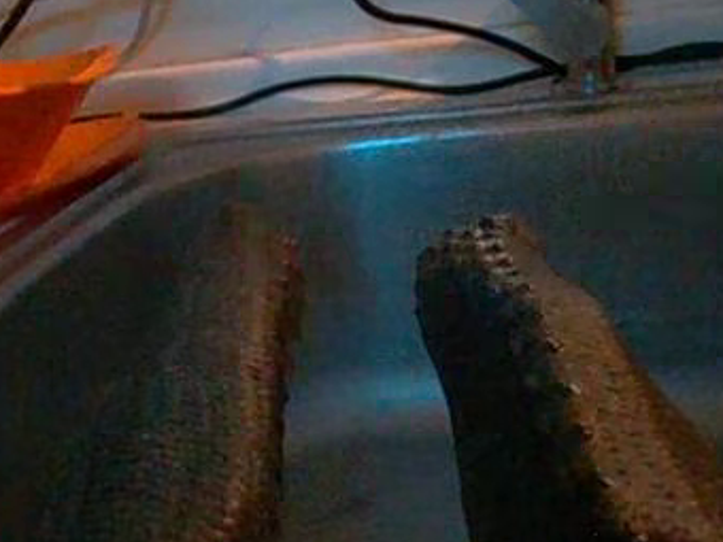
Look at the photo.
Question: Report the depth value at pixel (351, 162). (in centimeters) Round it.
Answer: Roughly 46 cm.

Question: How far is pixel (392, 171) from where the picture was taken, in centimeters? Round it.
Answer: Roughly 46 cm.

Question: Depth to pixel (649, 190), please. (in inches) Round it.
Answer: Roughly 18 in.

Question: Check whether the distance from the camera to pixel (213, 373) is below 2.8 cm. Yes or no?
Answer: No.

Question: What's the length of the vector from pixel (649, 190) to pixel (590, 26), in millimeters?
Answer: Roughly 90 mm.

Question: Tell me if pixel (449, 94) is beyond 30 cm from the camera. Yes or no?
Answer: Yes.

